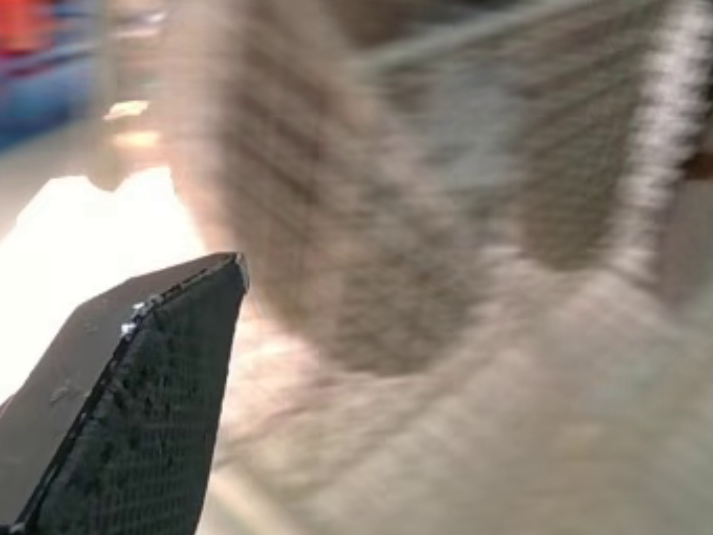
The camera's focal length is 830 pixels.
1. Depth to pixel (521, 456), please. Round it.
32 cm, roughly.
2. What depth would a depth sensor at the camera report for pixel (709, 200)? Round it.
The camera is 30 cm from pixel (709, 200).
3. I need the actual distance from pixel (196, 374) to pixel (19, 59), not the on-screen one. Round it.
Around 37 cm, point to point.
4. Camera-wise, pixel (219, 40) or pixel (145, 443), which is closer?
It looks like pixel (145, 443) is nearer.
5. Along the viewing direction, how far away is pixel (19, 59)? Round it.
41 cm, roughly.
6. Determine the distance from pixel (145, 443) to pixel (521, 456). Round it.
Straight line: 27 cm.
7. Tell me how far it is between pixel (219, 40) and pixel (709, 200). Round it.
Looks like 20 cm.
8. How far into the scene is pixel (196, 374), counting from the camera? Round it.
9 cm or so.
